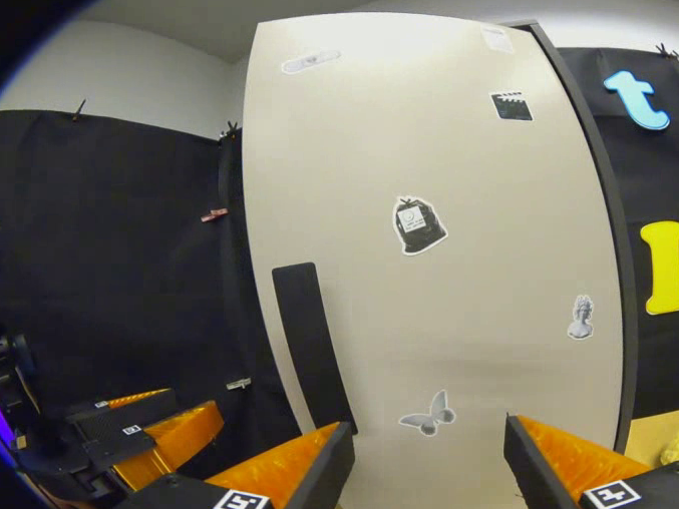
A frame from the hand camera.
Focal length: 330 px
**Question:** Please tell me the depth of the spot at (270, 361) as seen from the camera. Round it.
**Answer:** approx. 102 cm

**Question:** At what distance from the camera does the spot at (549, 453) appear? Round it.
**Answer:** approx. 8 cm

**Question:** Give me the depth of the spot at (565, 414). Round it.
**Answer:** approx. 22 cm

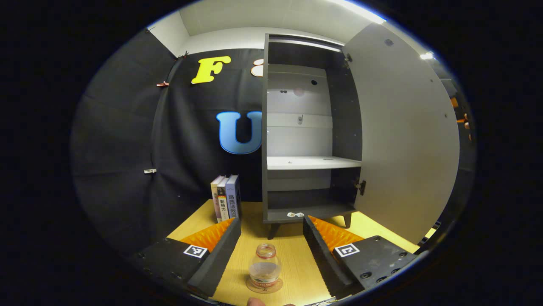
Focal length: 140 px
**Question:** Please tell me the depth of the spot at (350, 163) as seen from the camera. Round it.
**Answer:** approx. 41 cm

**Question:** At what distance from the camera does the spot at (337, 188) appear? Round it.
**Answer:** approx. 60 cm

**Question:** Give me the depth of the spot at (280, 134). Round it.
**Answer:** approx. 68 cm

